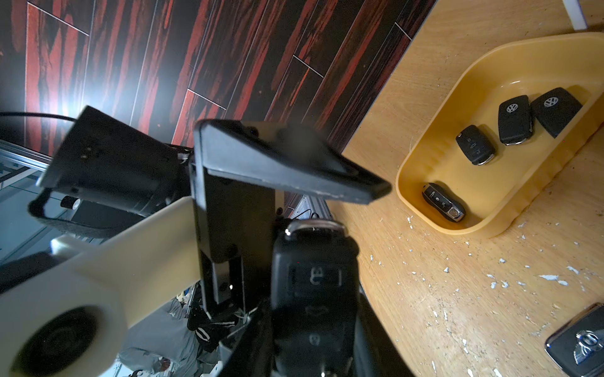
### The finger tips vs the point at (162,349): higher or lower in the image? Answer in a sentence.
The finger tips are higher in the image.

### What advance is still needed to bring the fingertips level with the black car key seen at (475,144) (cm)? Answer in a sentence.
Along the tool axis, the black car key seen at (475,144) sits beyond the tool tip by 25.3 centimeters.

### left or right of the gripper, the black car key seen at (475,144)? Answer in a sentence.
Relative to the end effector, the black car key seen at (475,144) falls on the right.

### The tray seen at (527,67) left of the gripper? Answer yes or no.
No.

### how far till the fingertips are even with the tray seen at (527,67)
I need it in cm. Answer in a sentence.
Depth-wise, along the approach, the tray seen at (527,67) lies in front of the fingers by 26.8 centimeters.

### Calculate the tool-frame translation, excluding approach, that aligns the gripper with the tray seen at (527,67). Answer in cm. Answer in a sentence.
It's 30.3 centimeters right and 9.6 centimeters up in the gripper's frame.

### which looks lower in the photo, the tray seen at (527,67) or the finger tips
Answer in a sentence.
In the photo, the finger tips appear lower than the tray seen at (527,67).

